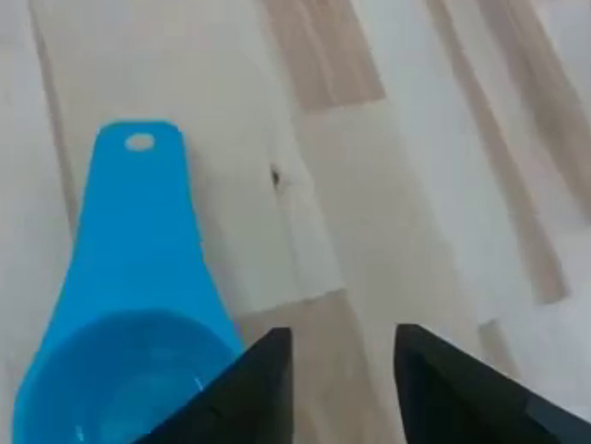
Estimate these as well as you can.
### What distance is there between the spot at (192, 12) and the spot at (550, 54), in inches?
6.5 inches

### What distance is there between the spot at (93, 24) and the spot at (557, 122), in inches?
8.0 inches

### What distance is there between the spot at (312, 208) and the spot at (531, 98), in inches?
4.6 inches

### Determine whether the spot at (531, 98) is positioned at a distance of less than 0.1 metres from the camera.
no

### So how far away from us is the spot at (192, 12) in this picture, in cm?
24.2 centimetres

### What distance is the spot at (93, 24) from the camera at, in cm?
23.3 centimetres

